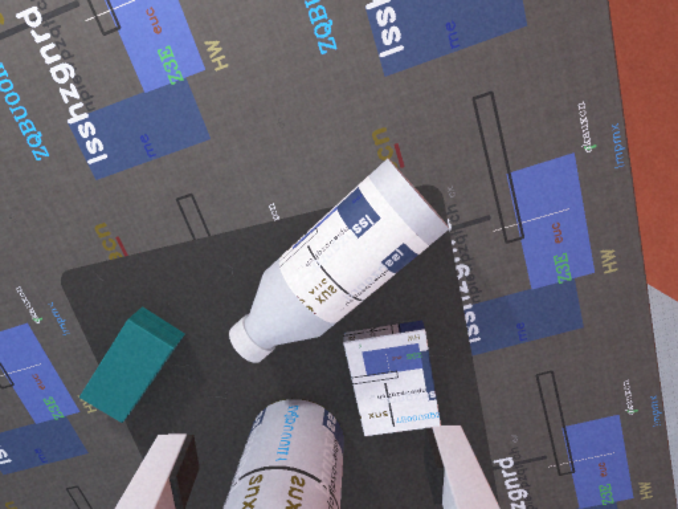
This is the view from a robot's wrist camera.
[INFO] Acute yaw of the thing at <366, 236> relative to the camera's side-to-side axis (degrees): 43 deg
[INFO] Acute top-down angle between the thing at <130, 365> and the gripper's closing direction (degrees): 53 deg
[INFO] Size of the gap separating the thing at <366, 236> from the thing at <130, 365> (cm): 5cm
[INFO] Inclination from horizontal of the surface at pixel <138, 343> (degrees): 0 deg
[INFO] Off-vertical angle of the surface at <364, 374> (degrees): 90 deg
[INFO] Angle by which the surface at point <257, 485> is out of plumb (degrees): 0 deg
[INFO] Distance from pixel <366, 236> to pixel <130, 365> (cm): 20cm
